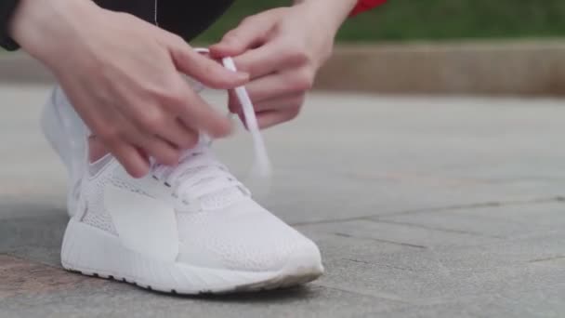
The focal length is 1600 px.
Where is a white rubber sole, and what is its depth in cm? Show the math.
Position in the image: (175, 274)
Edge pixels: (61, 254), (316, 278)
Span in pixels = √((316 - 61)² + (278 - 254)²) = 256 px
Physical span ≈ 23.5 cm
Depth = focal length · physical span / span in pixels = 1600 · 23.5 / 256 = 146.9 cm
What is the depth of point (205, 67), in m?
1.39
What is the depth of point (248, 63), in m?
1.44
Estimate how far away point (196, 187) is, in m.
1.50
